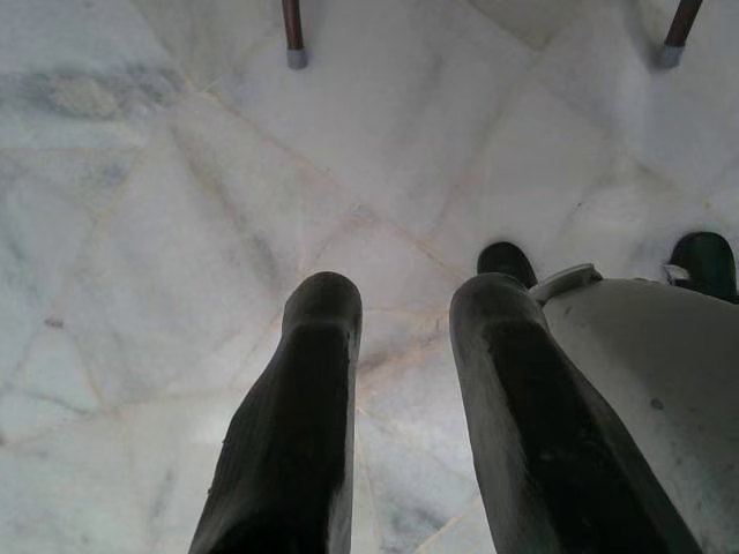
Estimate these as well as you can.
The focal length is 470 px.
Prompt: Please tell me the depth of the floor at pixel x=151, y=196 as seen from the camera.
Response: The camera is 25.6 inches from the floor at pixel x=151, y=196.

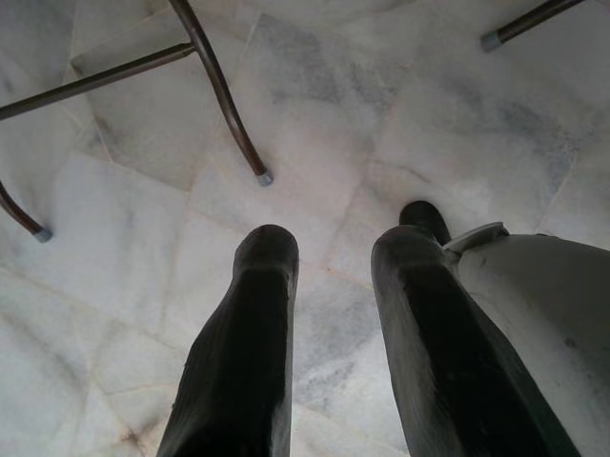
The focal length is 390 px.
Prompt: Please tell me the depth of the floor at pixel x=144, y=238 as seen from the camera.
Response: The camera is 27.1 inches from the floor at pixel x=144, y=238.

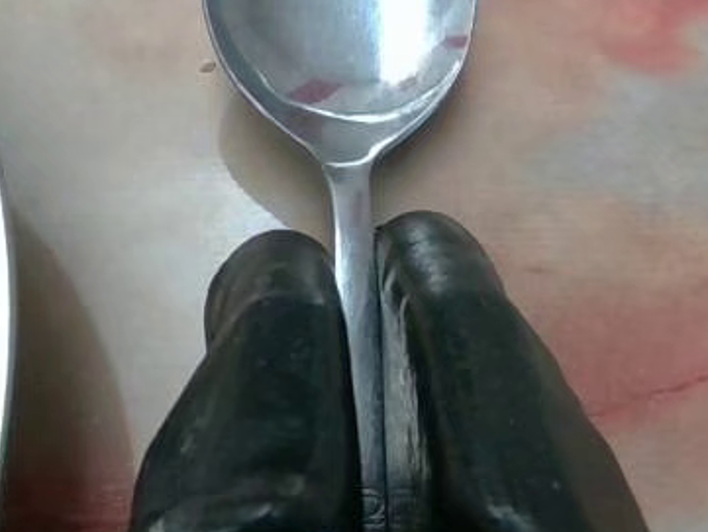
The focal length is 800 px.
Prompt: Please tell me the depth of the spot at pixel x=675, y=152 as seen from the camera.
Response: The camera is 4.8 inches from the spot at pixel x=675, y=152.

